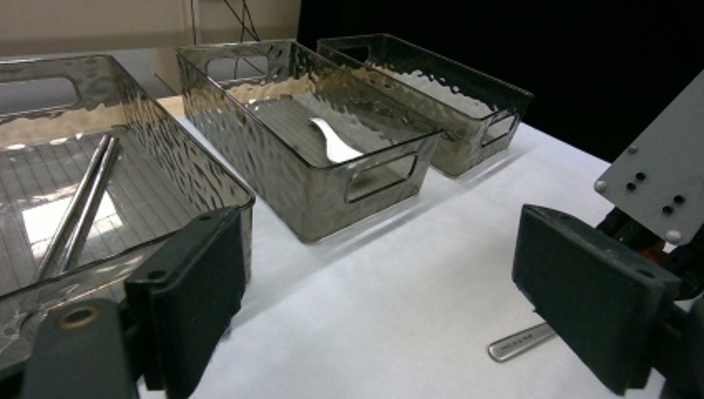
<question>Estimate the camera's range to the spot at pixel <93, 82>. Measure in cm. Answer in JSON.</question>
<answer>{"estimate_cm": 34.2}</answer>
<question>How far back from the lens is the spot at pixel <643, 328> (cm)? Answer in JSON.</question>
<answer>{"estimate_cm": 6.3}</answer>
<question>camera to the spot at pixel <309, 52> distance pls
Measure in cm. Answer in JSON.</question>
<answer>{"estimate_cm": 45.1}</answer>
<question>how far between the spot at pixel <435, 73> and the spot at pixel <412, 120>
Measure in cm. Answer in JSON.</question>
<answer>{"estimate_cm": 22.8}</answer>
